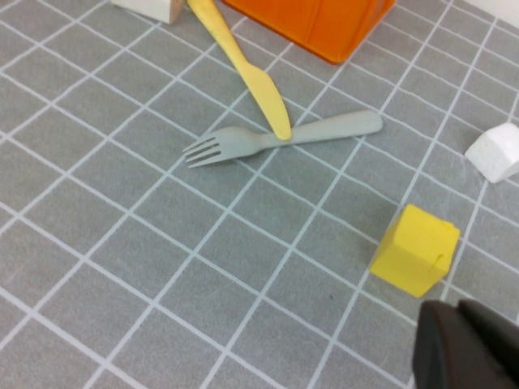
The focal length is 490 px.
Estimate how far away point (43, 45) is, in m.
0.36
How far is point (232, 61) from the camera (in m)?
0.39
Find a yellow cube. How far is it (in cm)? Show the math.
Location: (416, 250)
Edge pixels: (398, 288), (434, 216)
Size in the image = √((434 - 398)² + (288 - 216)²) = 80 px
Actual size ≈ 5.0 cm
Depth = focal length · actual size / size in the image = 490 · 5.0 / 80 = 30.6 cm
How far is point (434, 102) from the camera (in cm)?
41.3
